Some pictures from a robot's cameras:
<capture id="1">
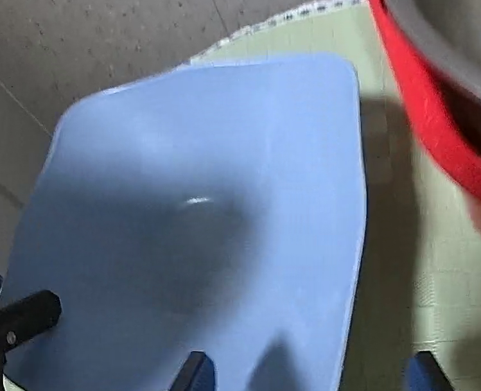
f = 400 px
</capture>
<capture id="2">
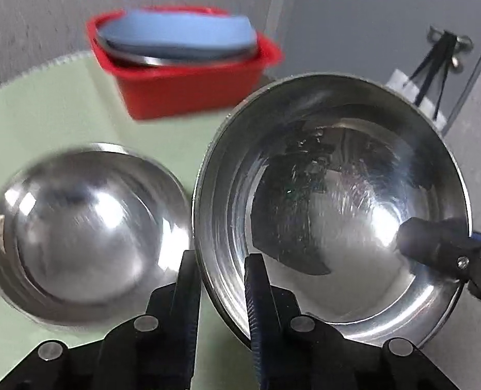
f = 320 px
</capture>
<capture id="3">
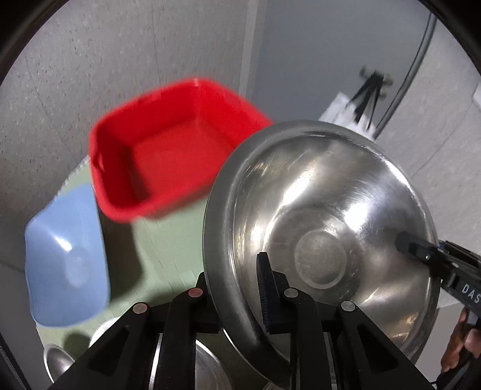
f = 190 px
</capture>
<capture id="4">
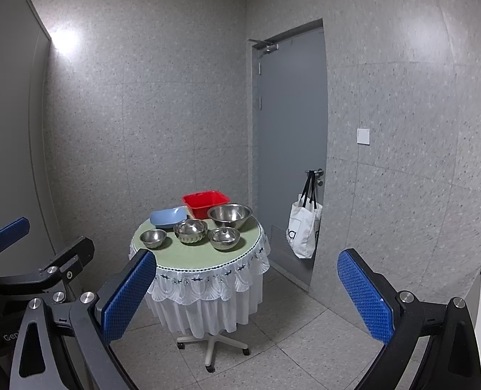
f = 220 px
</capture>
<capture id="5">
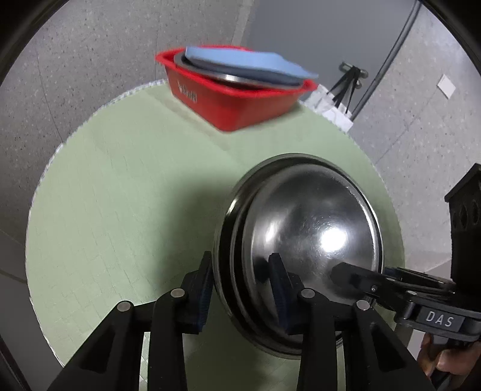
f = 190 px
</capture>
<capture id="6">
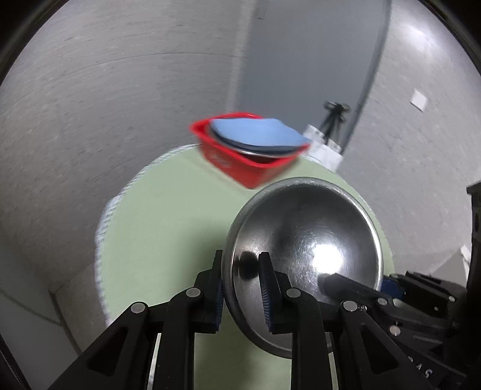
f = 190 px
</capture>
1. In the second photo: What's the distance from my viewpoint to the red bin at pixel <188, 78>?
The depth is 39.0 cm.
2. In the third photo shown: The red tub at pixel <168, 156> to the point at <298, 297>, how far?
Just about 37.3 cm.
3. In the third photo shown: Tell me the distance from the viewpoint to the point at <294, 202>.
It's roughly 17.5 cm from the lens.
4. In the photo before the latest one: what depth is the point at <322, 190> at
About 14.7 cm from the camera.
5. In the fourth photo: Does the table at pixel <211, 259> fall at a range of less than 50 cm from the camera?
No.
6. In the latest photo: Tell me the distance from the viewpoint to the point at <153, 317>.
Roughly 6.4 cm from the viewpoint.
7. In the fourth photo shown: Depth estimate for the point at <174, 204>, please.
It's 186.5 cm away.
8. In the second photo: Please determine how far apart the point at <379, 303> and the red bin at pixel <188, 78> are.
33.9 cm
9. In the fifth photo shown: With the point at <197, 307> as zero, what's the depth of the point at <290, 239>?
The gap is 6.4 cm.
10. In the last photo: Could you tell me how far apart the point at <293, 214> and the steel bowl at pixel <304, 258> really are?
It's about 3.8 cm.
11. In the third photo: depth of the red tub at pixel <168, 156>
The red tub at pixel <168, 156> sits about 36.9 cm away.
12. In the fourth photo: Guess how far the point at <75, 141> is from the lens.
Approximately 130.3 cm.
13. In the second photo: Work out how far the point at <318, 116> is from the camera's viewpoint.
17.9 cm or so.
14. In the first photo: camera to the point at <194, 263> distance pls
Roughly 21.6 cm from the viewpoint.
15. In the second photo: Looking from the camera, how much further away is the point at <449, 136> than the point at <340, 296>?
Estimated 67.6 cm.
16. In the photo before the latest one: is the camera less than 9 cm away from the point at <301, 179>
No.
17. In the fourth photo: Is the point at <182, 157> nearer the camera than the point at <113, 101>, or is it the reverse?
The point at <113, 101> is nearer.
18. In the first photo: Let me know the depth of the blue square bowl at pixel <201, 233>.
I'd estimate 22.5 cm.
